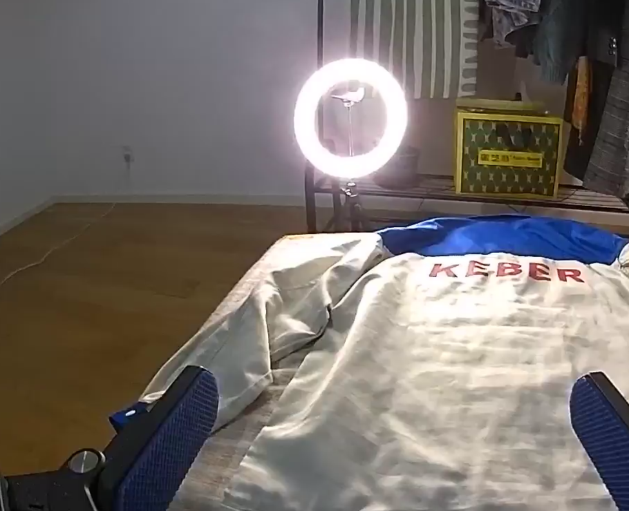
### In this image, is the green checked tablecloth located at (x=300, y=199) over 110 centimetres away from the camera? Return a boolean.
Green checked tablecloth not found.

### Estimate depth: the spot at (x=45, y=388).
About 97.2 centimetres.

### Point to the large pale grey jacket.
(x=444, y=389)

